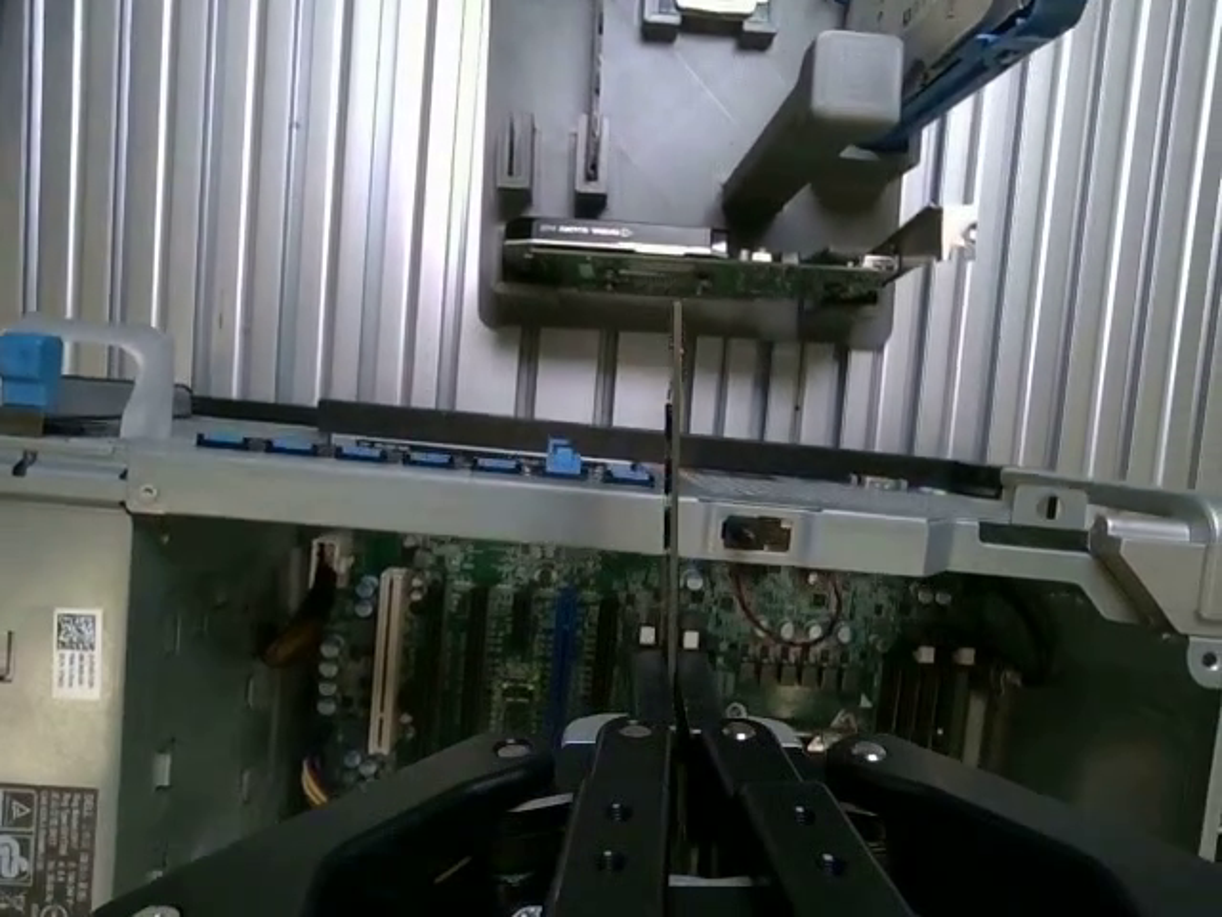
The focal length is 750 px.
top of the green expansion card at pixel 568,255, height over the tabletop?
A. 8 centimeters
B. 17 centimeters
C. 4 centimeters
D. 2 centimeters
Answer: A.
